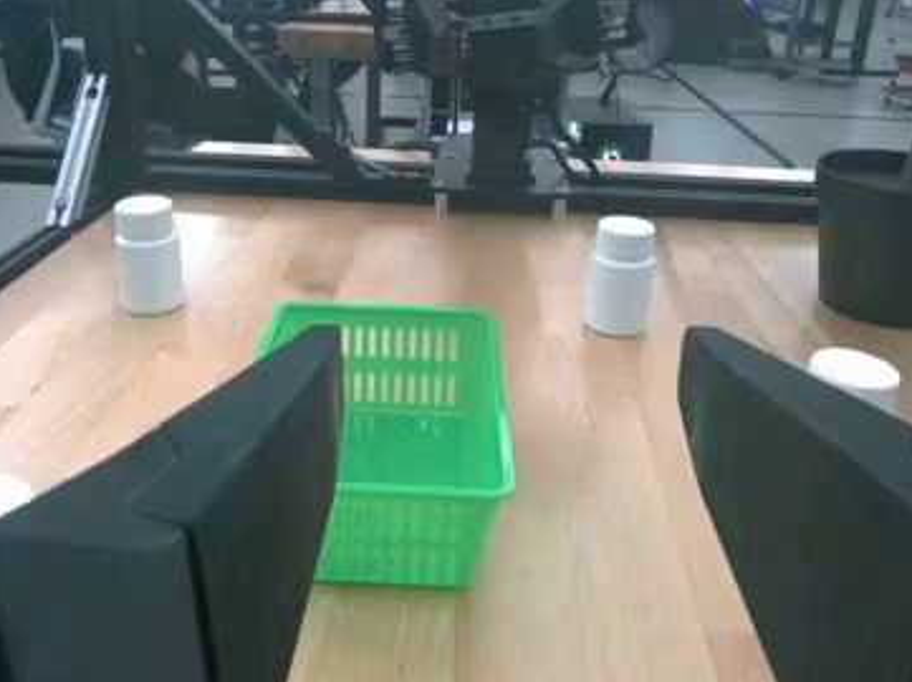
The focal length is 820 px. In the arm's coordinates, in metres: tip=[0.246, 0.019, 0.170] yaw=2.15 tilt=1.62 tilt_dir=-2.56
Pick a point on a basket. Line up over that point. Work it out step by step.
Basket: pixel (382, 438)
Going straight down, the gripper lands: below the image
Gap right in the image ≈ -0.032 m
Gap up in the image ≈ 0.271 m
Image right, in the arm's axes = (cos(yaw), sin(yaw)) = (cos(2.15), sin(2.15)) = (-0.547, 0.837)
Image up, in the arm's axes = (-sin(yaw), cos(yaw)) = (-0.837, -0.547)
Move = gap right × image right + gap up × image up = -0.032 × (-0.547, 0.837) + 0.271 × (-0.837, -0.547) = (-0.209, -0.175) m
Target = tip + move = (0.246, 0.019) + (-0.209, -0.175) = (0.037, -0.156) m
Distance to move = √((-0.209)² + (-0.175)²) = 0.273 m
Lined up before the move (within 0.02 m)? 0.273 ≥ 0.02, so no
